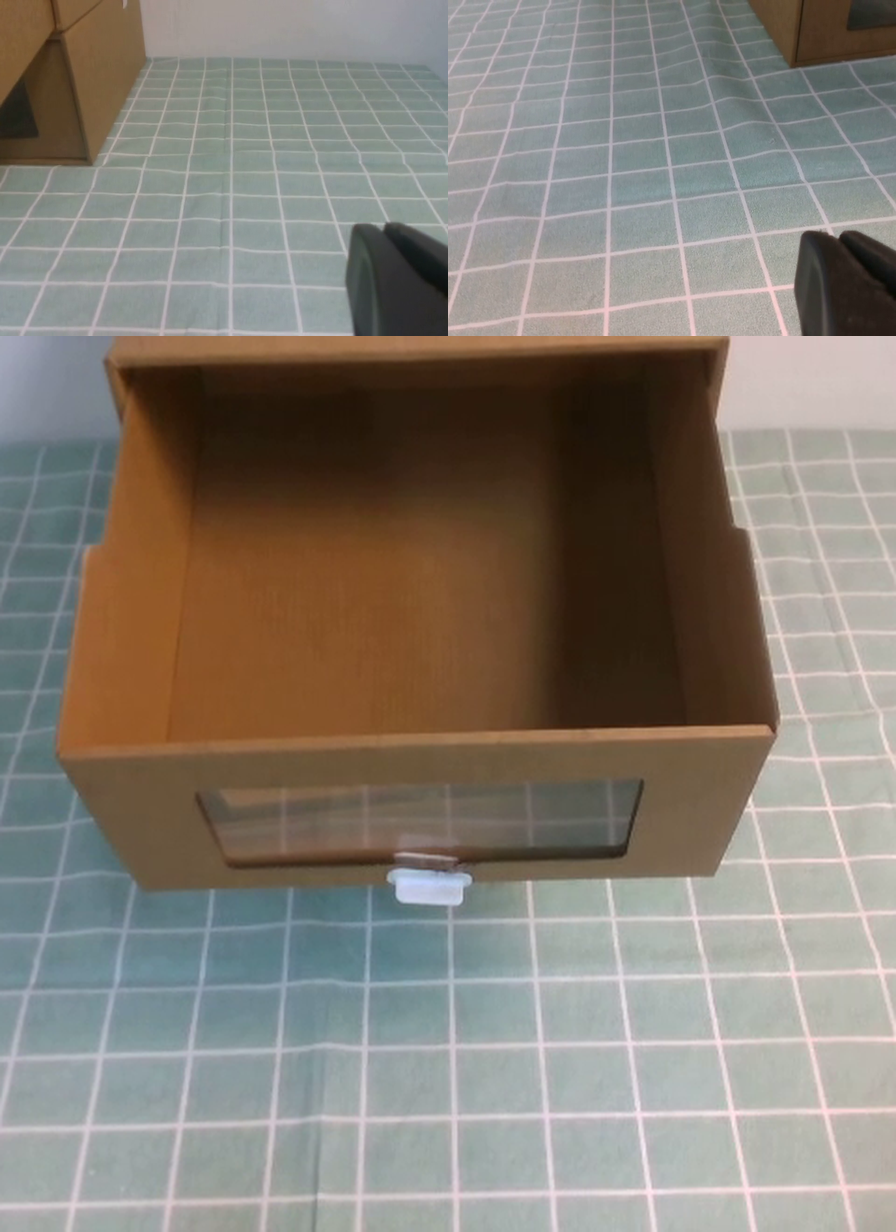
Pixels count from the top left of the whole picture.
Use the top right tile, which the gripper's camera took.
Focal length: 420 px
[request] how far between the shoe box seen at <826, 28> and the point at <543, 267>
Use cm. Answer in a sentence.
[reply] The 3D distance between the shoe box seen at <826, 28> and the point at <543, 267> comes to 32.2 cm.
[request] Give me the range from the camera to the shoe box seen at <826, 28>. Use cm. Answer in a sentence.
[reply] From the look of it, the shoe box seen at <826, 28> is 39.5 cm from the camera.
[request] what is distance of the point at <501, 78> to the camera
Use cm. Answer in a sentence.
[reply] The depth at the point at <501, 78> is 45.1 cm.
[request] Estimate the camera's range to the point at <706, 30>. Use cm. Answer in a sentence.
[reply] Relative to the camera, the point at <706, 30> sits at a depth of 49.6 cm.
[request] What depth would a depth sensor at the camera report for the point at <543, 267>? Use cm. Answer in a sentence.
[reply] Measured from the camera, the point at <543, 267> is 26.6 cm away.
